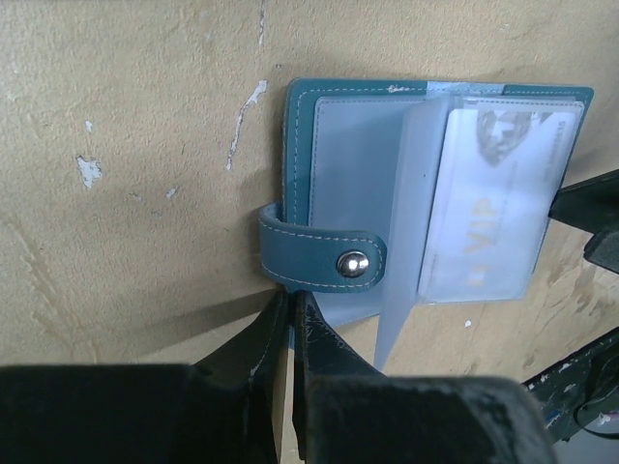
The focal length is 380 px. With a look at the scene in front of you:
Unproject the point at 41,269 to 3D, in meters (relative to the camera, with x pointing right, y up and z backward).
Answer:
(-0.080, -0.010, -0.108)

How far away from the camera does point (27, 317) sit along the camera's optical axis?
0.367 ft

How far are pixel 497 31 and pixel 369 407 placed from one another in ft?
0.553

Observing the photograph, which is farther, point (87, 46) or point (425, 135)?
point (425, 135)

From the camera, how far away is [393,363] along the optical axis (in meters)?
0.208

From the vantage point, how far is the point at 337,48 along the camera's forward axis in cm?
12.3

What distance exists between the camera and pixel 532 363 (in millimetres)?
297

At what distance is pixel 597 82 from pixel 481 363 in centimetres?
18.2

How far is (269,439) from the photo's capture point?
6.3 cm

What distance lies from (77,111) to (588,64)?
0.727ft

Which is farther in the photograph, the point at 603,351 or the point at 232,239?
the point at 603,351

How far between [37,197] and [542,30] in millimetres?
200

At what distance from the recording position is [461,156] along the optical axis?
15.3 cm

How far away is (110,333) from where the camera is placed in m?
0.126

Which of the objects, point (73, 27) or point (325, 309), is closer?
point (73, 27)

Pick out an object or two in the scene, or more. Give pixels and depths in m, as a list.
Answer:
- wallet (329, 256): 0.118 m
- pale card (488, 208): 0.169 m

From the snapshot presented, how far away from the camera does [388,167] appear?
0.458ft

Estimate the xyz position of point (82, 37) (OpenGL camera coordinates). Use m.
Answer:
(-0.057, 0.049, -0.092)
